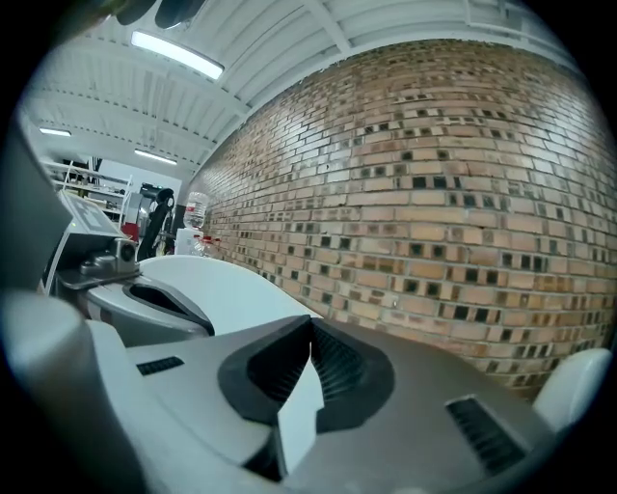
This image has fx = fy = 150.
Query: What's the z-distance of the point at (243, 207) from the camera?
Result: 1.099 m
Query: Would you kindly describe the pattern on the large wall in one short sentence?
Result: The wall has rows of tan and brown rectangles with scattered dark, squarish patches.
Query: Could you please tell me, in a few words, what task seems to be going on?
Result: Unclear; no obvious task visible
Query: Compute the depth of the point at (257, 177) in camera coordinates.
Result: 1.034 m
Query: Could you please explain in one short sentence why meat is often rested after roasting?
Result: Resting helps the meat keep more of its juices when it is sliced.
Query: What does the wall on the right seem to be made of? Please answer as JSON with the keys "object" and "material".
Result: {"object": "wall", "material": "brick"}
Query: At what distance from the camera does the point at (395, 319) appear?
Result: 0.420 m
Query: If you measured from the camera, would the brick wall at (434, 193) or the point at (208, 176) be closer?
Result: the brick wall at (434, 193)
